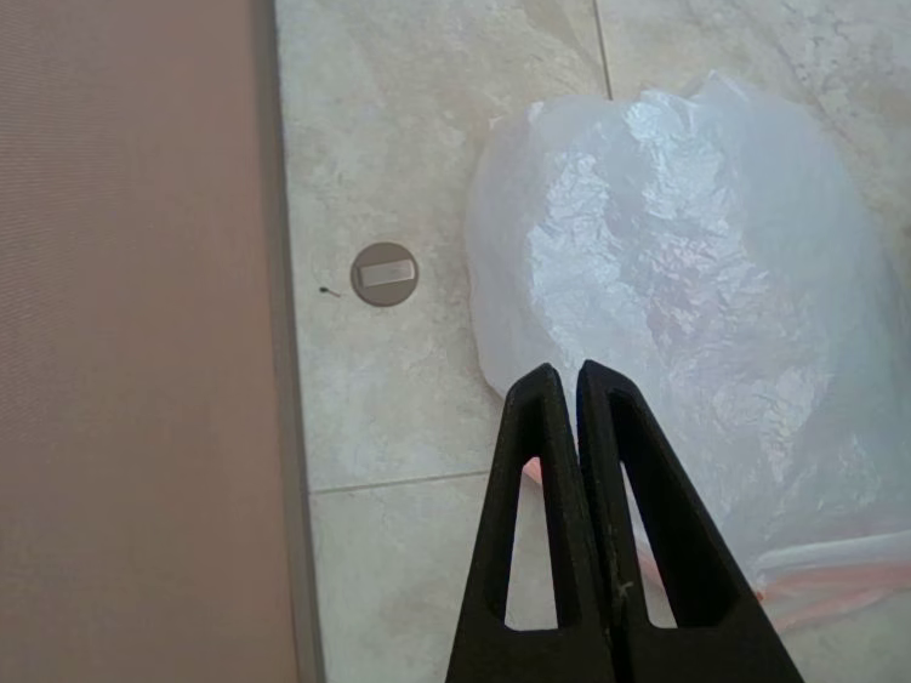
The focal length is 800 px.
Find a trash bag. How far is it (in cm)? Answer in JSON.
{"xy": [679, 261], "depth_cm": 53.9}
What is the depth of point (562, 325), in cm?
53.0
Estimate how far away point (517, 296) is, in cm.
54.3
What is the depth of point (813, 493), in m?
0.583
